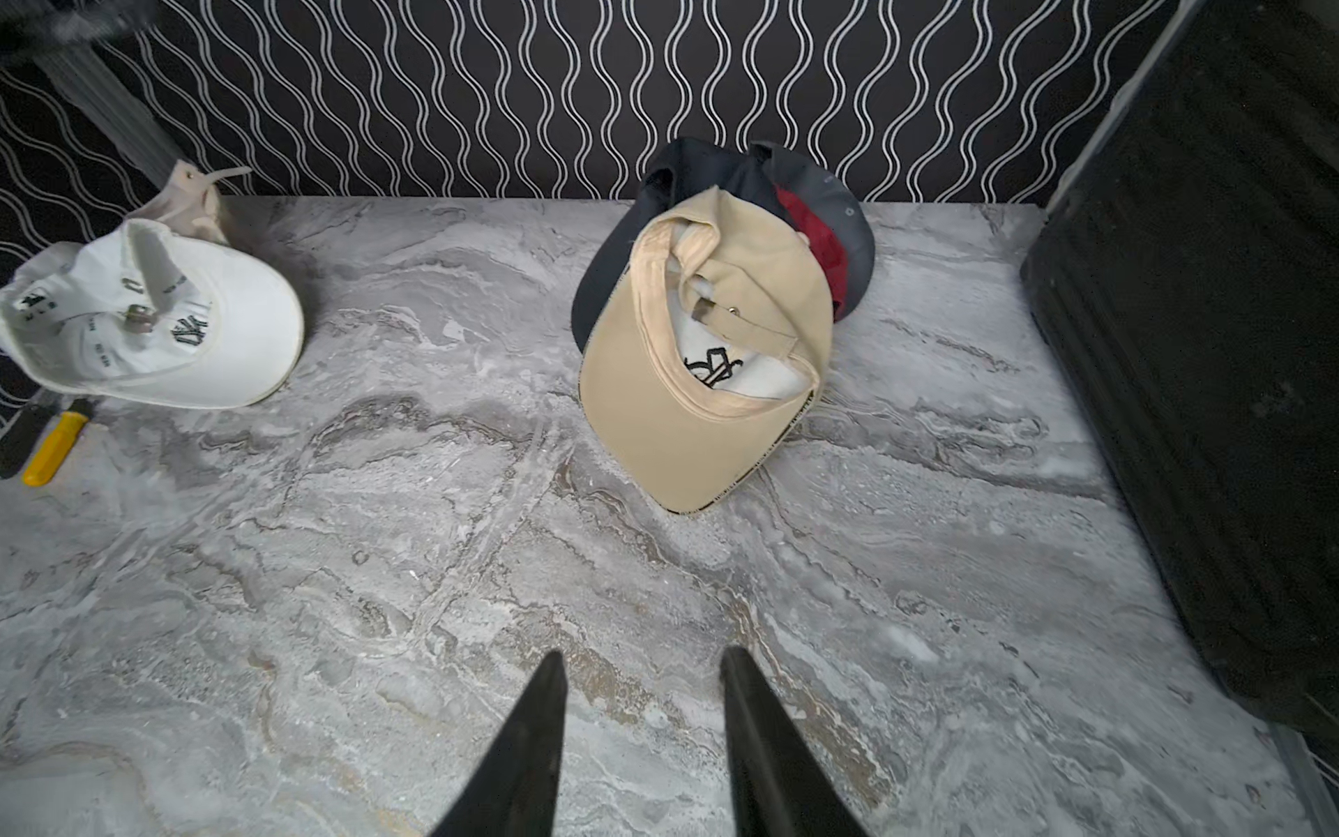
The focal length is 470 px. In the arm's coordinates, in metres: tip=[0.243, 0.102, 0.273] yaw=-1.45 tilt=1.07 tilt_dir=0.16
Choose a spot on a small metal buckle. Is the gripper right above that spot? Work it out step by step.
Small metal buckle: at (701, 311)
Where the gripper would land: (680, 734)
Offset right in the image ~ 0.029 m
Offset up in the image ~ 0.272 m
Image right, in the arm's axes = (cos(yaw), sin(yaw)) = (cos(-1.45), sin(-1.45)) = (0.121, -0.993)
Image up, in the arm's axes = (-sin(yaw), cos(yaw)) = (0.993, 0.121)
Move = offset right * image right + offset up * image up = 0.029 * (0.121, -0.993) + 0.272 * (0.993, 0.121) = (0.274, 0.004) m
Goal = tip + move = (0.243, 0.102) + (0.274, 0.004) = (0.517, 0.106) m
Length of the move = sqrt(0.274**2 + 0.004**2) = 0.274 m
Lined up (within 0.02 m)? 0.274 >= 0.02, so no
